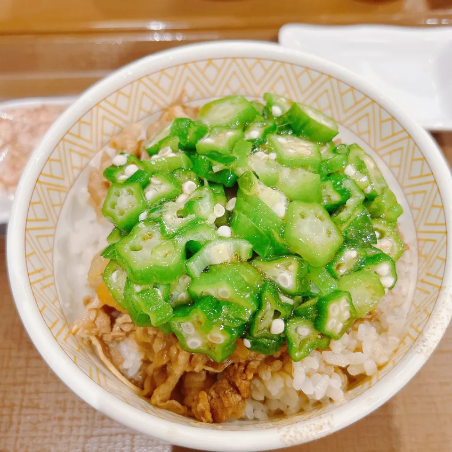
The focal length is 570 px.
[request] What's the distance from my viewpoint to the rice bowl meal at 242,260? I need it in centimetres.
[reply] It's about 18.7 cm away.
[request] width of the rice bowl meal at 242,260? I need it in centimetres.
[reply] Around 11.9 cm across.
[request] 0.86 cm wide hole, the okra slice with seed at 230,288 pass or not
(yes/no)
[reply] no
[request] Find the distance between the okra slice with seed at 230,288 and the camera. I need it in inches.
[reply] About 7.0 in.
